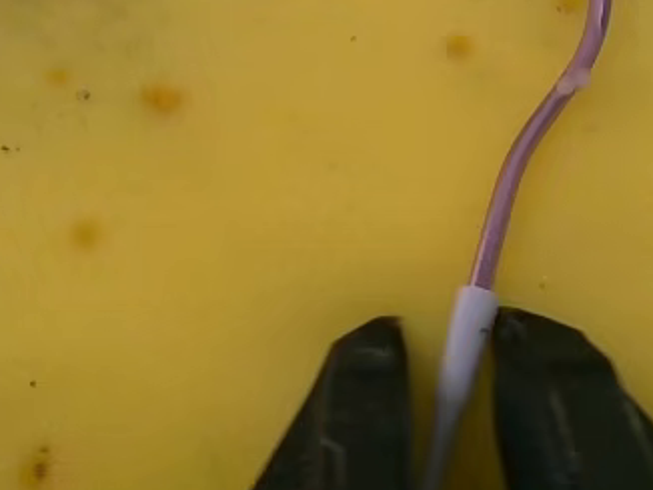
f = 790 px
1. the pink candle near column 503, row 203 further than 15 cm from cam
no
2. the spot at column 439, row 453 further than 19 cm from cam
no
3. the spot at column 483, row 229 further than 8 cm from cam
yes
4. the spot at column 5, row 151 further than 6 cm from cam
yes
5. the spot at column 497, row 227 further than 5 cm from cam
yes
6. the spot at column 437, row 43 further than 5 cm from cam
yes
